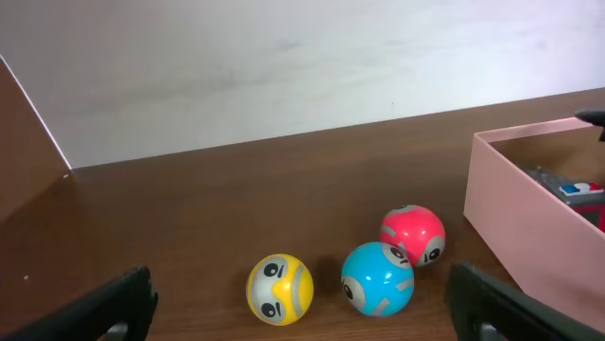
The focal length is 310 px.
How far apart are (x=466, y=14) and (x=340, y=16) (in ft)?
0.704

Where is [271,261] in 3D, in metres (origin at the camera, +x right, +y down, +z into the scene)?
(-0.027, 0.075, 0.255)

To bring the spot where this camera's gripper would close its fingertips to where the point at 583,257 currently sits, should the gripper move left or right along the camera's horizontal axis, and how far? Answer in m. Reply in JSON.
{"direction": "right", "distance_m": 0.174}

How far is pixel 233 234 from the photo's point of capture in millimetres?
387

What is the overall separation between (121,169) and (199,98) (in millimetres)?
228

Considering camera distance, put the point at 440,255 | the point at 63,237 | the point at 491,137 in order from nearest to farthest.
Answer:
the point at 440,255 < the point at 491,137 < the point at 63,237

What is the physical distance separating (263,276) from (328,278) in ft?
0.273

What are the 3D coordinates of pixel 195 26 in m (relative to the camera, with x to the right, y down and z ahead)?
(-0.191, -0.253, 0.536)

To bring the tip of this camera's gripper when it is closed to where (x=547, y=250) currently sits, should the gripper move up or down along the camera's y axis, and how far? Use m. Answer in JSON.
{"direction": "down", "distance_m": 0.023}

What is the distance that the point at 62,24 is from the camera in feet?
1.769

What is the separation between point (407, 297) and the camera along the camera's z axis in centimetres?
24.4

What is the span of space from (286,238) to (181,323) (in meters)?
0.139

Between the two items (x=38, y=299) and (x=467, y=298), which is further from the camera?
(x=38, y=299)

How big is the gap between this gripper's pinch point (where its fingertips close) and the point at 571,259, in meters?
0.204

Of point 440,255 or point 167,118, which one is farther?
point 167,118

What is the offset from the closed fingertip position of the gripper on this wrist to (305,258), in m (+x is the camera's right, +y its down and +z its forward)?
(0.003, 0.060, 0.237)

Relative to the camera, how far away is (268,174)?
50.5cm

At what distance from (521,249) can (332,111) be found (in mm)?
424

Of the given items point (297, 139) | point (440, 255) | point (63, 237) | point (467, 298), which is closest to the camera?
point (467, 298)

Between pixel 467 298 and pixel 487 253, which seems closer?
pixel 467 298

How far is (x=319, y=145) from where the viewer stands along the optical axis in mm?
570

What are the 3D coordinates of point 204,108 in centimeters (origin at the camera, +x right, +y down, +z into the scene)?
(-19.8, -12.5, 61.3)

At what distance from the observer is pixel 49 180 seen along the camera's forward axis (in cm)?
63.7

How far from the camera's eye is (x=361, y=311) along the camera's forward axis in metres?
0.246

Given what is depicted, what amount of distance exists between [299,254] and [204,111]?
40.0 centimetres

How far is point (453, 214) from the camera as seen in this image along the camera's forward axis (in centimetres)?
35.1

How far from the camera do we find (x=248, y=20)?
1.737 feet
